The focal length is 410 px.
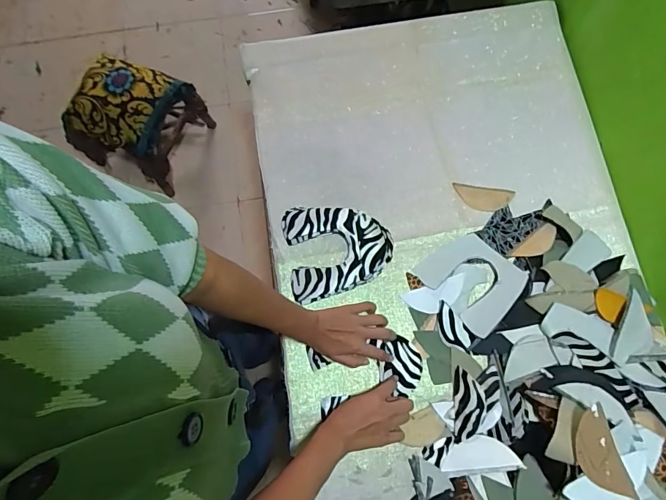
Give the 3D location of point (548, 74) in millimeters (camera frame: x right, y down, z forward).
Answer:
(405, -330, 767)

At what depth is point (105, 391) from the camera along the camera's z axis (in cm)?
23.6

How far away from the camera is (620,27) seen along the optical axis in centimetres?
67.4

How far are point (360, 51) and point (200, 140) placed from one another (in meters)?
0.942

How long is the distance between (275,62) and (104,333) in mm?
665

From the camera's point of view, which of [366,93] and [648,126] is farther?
[366,93]

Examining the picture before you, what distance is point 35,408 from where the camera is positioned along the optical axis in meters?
0.202

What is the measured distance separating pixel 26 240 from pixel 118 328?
0.069m

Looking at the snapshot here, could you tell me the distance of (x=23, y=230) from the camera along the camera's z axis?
0.699 ft

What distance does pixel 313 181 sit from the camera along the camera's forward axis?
716 mm

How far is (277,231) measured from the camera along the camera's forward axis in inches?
26.95

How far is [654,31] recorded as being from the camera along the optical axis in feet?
1.982

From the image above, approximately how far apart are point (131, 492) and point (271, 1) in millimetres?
1799

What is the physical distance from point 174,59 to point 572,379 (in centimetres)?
162.7

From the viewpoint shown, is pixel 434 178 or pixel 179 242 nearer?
pixel 179 242

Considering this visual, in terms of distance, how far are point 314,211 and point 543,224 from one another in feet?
1.251

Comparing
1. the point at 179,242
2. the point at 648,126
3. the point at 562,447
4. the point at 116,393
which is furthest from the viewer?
the point at 648,126

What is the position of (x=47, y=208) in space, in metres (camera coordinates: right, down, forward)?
(-0.157, -0.023, 0.224)

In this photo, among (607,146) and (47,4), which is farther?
(47,4)

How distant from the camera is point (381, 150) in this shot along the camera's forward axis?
737 millimetres

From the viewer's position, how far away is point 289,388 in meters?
0.637

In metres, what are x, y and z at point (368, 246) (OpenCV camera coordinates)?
(0.058, -0.005, 0.659)

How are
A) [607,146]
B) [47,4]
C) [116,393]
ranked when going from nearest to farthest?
[116,393]
[607,146]
[47,4]
